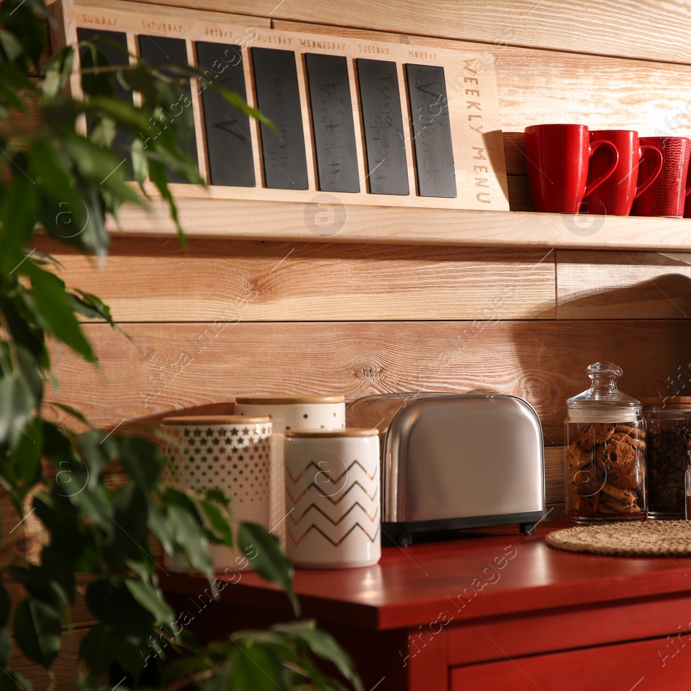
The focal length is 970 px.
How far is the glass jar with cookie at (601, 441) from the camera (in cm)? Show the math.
Edge pixels: (604, 361), (606, 521)
Actual size ≈ 23.2 cm
Apparent size = √((606 - 604)² + (521 - 361)²) = 160 px
Distance = focal length · actual size / apparent size = 970 · 23.2 / 160 = 140.7 cm
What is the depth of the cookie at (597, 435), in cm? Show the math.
Edge pixels: (575, 441), (614, 425)
Actual size ≈ 6.1 cm
Apparent size = √((614 - 575)² + (441 - 425)²) = 42 px
Distance = focal length · actual size / apparent size = 970 · 6.1 / 42 = 140.9 cm
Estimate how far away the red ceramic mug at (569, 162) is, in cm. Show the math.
Edge pixels: (526, 163), (617, 163)
Actual size ≈ 13.7 cm
Apparent size = 617 - 526 = 91 px
Distance = focal length · actual size / apparent size = 970 · 13.7 / 91 = 146.0 cm
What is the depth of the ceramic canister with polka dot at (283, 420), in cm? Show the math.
Edge pixels: (282, 396), (283, 544)
Actual size ≈ 18.7 cm
Apparent size = √((283 - 282)² + (544 - 396)²) = 148 px
Distance = focal length · actual size / apparent size = 970 · 18.7 / 148 = 122.6 cm
